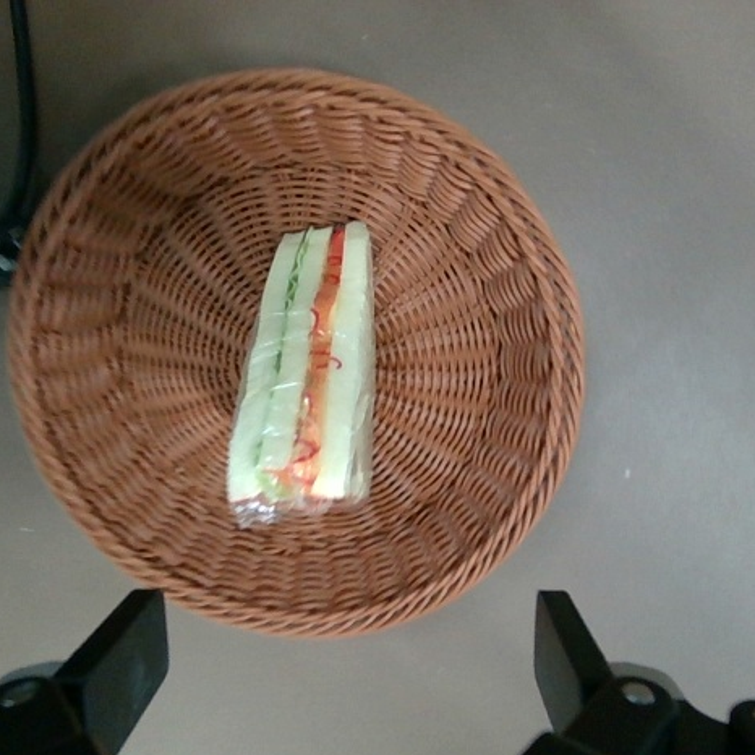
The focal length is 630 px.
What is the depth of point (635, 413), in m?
0.369
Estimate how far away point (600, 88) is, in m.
0.327
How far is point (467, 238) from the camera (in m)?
0.328
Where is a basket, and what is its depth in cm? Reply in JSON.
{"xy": [156, 234], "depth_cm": 34.3}
